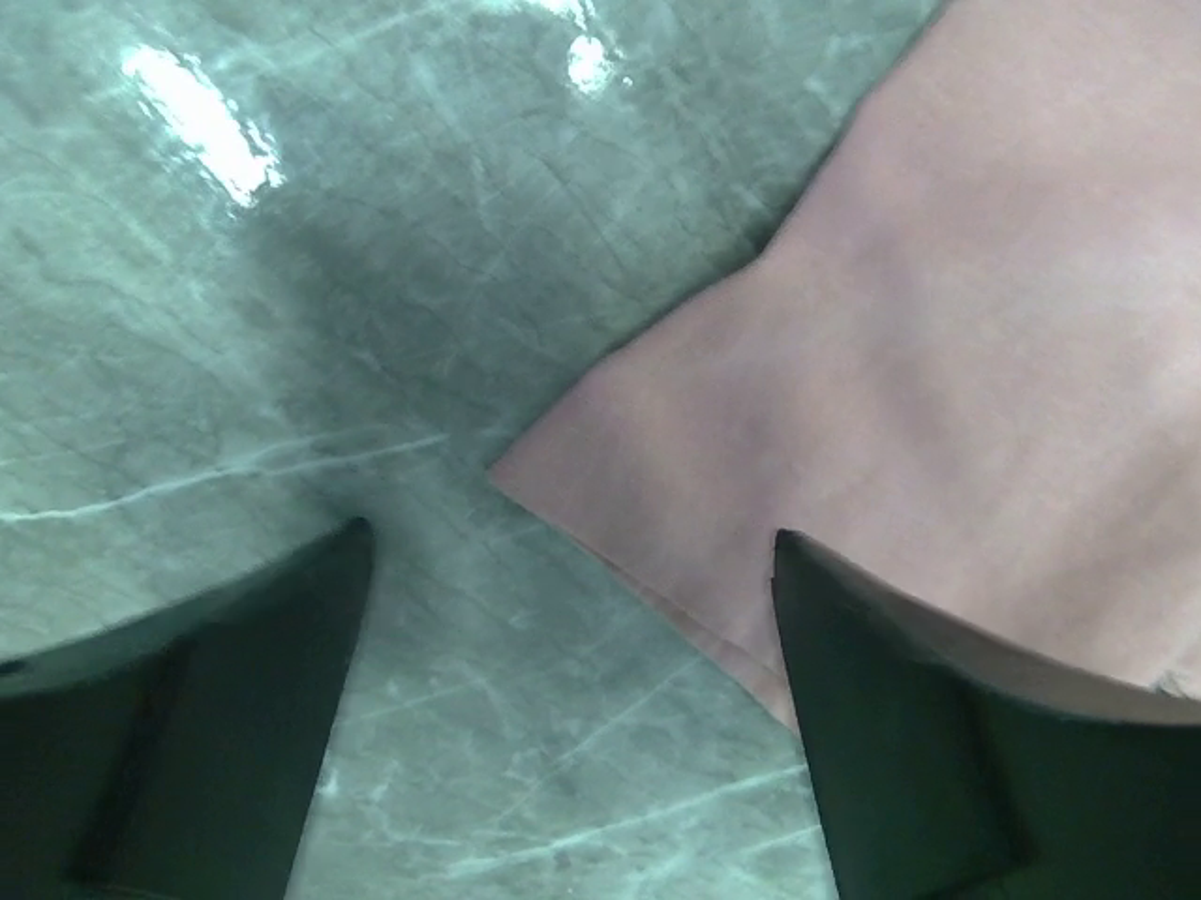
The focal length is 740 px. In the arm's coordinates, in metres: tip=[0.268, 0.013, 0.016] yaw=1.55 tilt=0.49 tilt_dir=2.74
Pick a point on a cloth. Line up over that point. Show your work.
Cloth: at (976, 338)
Where the gripper would land: (563, 522)
Error right in the picture ≈ 0.086 m
Error up in the picture ≈ 0.038 m
Picture right, in the arm's axes = (cos(yaw), sin(yaw)) = (cos(1.55), sin(1.55)) = (0.021, 1.000)
Picture up, in the arm's axes = (-sin(yaw), cos(yaw)) = (-1.000, 0.021)
Move = error right × picture right + error up × picture up = 0.086 × (0.021, 1.000) + 0.038 × (-1.000, 0.021) = (-0.036, 0.087) m
Goal = tip + move = (0.268, 0.013) + (-0.036, 0.087) = (0.232, 0.100) m
Distance to move = √((-0.036)² + 0.087²) = 0.094 m
Lined up already (within 0.02 m)? 0.094 ≥ 0.02, so no
